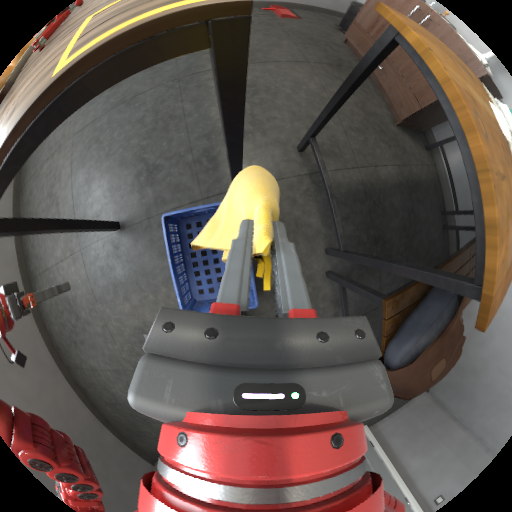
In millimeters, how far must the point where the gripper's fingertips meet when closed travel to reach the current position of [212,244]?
107

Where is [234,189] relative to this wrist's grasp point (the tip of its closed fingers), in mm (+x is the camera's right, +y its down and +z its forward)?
(-33, -61, 65)

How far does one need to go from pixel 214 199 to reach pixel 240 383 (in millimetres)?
814

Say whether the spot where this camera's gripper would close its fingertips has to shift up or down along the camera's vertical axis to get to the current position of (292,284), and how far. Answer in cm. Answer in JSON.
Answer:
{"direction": "down", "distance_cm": 3.9}

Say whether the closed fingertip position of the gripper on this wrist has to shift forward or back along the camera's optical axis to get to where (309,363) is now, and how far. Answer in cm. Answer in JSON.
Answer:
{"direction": "back", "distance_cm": 11.8}

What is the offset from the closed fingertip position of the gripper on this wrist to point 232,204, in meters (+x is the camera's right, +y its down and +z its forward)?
(-0.035, -0.040, 0.063)

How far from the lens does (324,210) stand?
0.829 meters

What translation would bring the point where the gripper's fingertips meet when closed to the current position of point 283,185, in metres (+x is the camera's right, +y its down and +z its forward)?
(0.118, -0.292, 0.634)

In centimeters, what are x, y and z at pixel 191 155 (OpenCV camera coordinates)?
(-29.7, -46.3, 74.9)

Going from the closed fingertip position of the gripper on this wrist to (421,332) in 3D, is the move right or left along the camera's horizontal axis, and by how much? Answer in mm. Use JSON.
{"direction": "right", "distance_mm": 444}

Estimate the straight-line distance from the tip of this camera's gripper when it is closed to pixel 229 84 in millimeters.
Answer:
200

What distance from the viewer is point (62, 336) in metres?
0.788

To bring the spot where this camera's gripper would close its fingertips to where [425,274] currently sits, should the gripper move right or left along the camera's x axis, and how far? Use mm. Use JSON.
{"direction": "right", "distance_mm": 364}

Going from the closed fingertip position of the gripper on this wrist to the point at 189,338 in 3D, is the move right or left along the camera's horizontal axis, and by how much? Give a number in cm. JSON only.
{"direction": "left", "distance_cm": 2.6}

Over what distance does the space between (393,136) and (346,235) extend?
79.5 centimetres

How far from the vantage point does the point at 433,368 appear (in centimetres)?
29.6

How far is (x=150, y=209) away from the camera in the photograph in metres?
0.764

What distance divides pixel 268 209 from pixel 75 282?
1279mm

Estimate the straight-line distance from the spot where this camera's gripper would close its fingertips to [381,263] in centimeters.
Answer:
45.7

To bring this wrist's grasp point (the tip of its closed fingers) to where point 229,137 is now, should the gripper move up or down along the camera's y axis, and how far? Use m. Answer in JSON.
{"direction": "up", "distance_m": 0.214}
